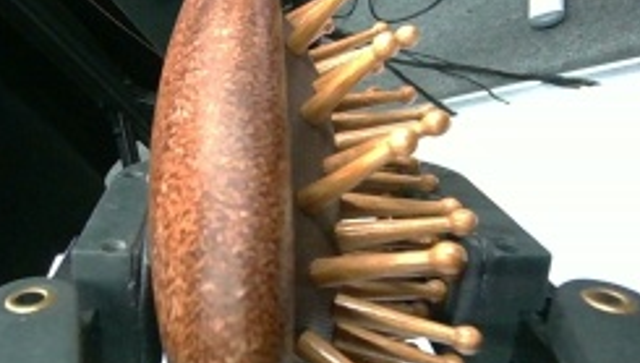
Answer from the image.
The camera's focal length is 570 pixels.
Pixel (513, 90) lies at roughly 121.5 cm from the camera.
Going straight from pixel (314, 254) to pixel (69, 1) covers 144.5 cm.
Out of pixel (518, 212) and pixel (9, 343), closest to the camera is pixel (9, 343).
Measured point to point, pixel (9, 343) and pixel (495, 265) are 6.0 cm apart.
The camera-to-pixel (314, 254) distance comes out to 7.7 cm.
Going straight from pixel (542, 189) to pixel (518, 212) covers 3.2 cm.
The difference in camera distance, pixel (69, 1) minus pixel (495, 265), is 122.7 cm.
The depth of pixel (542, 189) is 35.0 cm.
